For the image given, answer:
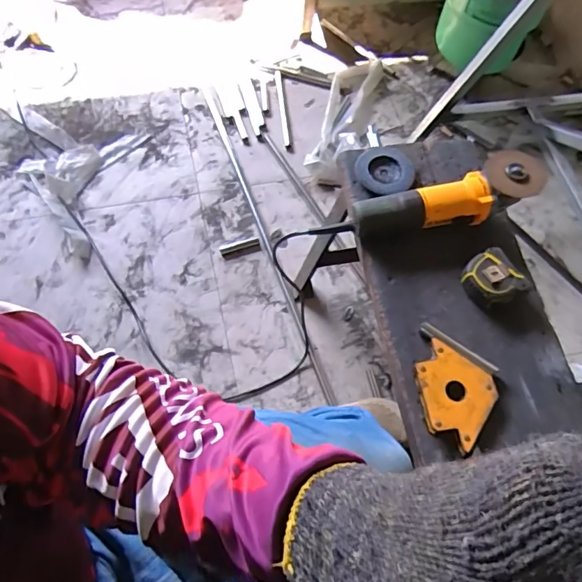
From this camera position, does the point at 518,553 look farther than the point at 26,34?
No

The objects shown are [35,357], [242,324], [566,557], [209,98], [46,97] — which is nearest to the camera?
[566,557]

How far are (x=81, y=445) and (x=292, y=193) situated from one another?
1030 mm

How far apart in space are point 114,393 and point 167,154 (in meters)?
1.065

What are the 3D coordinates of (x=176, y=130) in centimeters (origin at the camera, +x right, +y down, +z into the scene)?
(-30.0, -42.2, 128.1)

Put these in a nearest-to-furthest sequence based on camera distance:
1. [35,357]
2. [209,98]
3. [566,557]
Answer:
[566,557]
[35,357]
[209,98]

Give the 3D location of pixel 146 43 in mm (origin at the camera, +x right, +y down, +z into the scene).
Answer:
(-421, -719, 1419)

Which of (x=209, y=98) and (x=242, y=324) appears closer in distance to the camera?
(x=242, y=324)

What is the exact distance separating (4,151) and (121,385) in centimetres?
114.9

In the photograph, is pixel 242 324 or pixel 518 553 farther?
pixel 242 324

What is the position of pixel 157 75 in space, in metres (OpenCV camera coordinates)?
(-0.392, -0.634, 1.433)

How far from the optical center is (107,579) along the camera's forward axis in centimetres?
39.2

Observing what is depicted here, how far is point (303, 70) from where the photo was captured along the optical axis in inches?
54.37

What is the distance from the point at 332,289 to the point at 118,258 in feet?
1.630

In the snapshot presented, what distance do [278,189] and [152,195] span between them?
12.30 inches

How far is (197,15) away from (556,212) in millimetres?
1144

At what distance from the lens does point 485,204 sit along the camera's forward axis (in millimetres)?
719

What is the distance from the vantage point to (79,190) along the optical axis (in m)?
1.170

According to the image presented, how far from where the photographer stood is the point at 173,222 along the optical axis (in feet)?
3.872

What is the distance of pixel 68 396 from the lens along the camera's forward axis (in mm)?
280

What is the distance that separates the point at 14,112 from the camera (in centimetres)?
125.0

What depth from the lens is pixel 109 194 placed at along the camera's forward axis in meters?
1.190

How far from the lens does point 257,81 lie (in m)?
1.338
